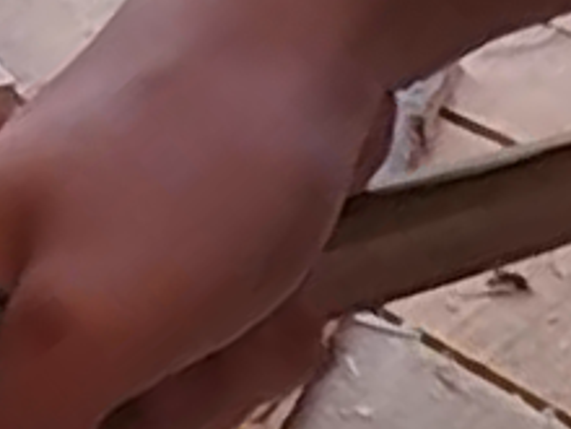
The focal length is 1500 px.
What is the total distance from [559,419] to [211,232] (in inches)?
9.08

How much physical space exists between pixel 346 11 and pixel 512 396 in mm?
223

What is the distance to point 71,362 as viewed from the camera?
219mm

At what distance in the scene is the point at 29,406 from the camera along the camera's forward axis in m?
0.223

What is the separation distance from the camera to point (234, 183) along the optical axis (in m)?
0.223

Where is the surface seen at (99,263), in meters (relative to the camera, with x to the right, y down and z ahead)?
(-0.027, 0.007, 0.218)

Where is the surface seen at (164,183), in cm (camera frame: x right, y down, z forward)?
(-1.8, -0.5, 22.2)

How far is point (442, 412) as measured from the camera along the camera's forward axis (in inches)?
16.85

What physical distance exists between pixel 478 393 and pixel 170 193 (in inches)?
9.11

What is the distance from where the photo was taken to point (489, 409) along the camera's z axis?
43.1cm

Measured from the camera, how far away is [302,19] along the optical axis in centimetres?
23.3

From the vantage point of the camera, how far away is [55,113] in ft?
0.764

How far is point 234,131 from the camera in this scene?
8.87 inches

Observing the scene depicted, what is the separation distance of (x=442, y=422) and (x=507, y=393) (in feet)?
0.074

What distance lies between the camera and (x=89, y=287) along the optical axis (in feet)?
0.713

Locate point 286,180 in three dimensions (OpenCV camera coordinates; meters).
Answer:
(0.000, -0.005, 0.227)
